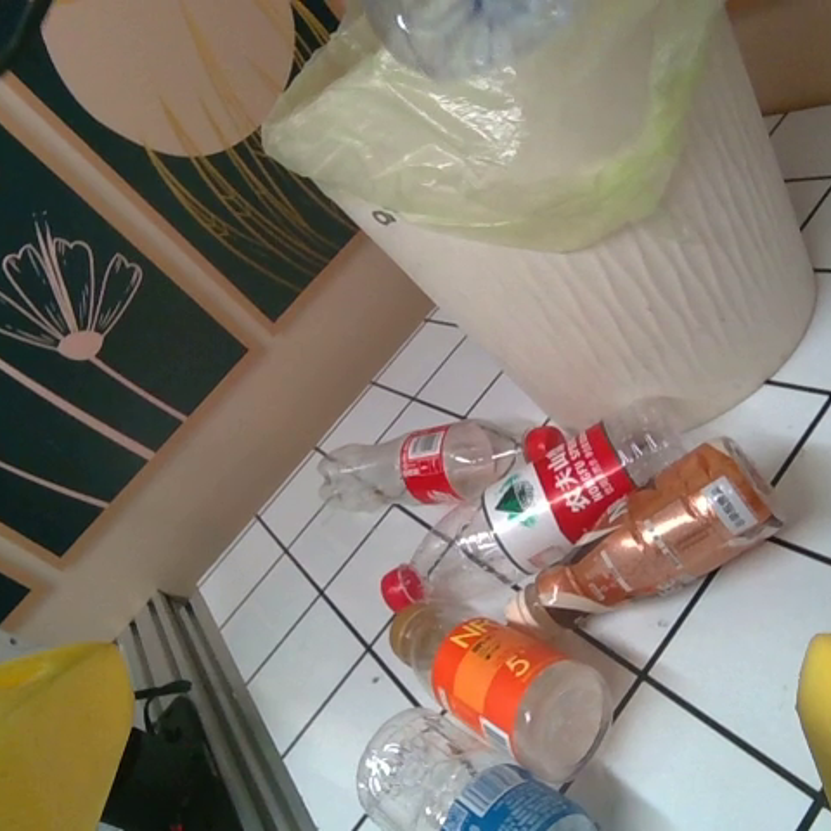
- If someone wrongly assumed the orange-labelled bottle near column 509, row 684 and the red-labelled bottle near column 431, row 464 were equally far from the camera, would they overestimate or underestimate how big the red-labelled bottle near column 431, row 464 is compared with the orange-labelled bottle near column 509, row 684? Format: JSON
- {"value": "underestimate"}
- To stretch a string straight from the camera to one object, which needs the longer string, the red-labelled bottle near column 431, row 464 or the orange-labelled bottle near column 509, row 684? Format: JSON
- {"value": "the red-labelled bottle"}
